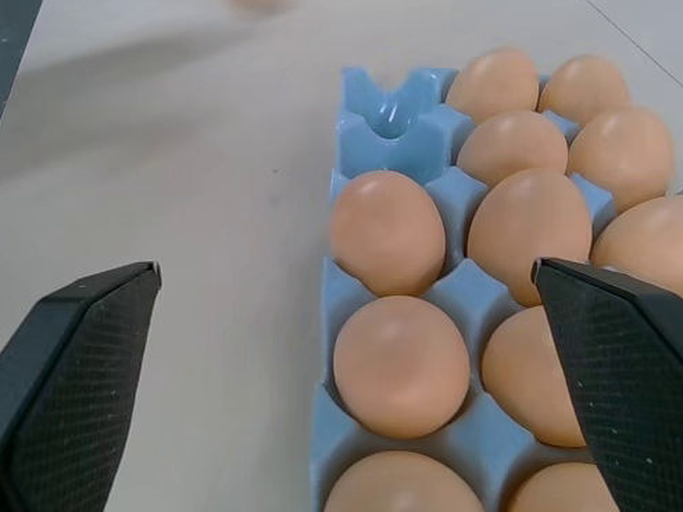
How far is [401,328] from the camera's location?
0.501ft

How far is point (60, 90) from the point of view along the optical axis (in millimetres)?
307

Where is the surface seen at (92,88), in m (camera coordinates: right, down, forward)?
(-0.145, -0.098, 0.308)

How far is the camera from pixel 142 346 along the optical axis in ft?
0.31

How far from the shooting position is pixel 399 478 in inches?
5.26

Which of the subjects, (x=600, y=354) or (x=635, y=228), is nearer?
(x=600, y=354)

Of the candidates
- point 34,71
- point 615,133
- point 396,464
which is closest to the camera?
point 396,464

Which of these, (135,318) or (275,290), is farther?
(275,290)

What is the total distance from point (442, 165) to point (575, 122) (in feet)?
0.22

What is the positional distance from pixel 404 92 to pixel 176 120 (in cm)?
12.1

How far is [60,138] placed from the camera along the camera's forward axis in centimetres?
27.8

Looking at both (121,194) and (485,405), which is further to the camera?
(121,194)

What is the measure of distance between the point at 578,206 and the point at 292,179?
0.422ft

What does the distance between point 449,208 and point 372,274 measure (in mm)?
42

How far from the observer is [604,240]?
194mm

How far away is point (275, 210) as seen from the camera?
24.6cm

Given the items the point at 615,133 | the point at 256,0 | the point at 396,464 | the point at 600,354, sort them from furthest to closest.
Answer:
the point at 256,0 → the point at 615,133 → the point at 396,464 → the point at 600,354

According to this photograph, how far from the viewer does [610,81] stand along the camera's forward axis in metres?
0.25

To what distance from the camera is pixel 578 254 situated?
18.1cm

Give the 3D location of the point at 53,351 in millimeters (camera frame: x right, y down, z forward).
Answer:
(-34, 11, 64)

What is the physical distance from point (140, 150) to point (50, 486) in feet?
0.77

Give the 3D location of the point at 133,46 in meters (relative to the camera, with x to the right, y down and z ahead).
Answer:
(-0.132, -0.134, 0.338)

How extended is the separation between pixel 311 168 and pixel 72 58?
0.18 meters
